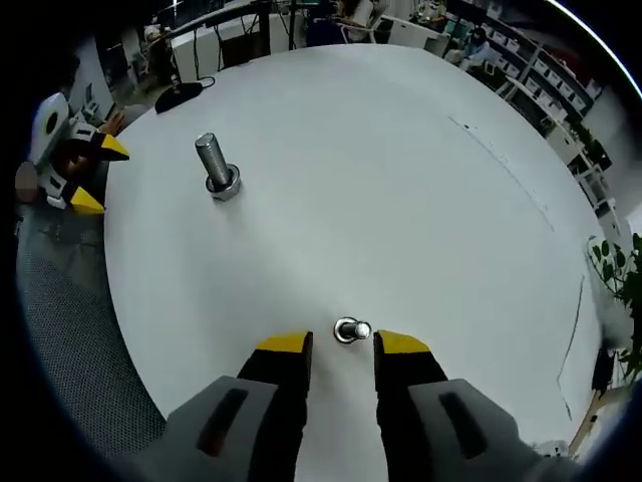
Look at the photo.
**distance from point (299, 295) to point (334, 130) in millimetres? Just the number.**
204

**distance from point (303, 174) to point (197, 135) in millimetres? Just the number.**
187

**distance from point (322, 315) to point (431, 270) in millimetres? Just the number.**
105

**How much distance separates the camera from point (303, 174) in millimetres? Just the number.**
209

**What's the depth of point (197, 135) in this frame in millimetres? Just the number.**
231

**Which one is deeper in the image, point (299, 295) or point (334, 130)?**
point (334, 130)

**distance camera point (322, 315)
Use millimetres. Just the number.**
155

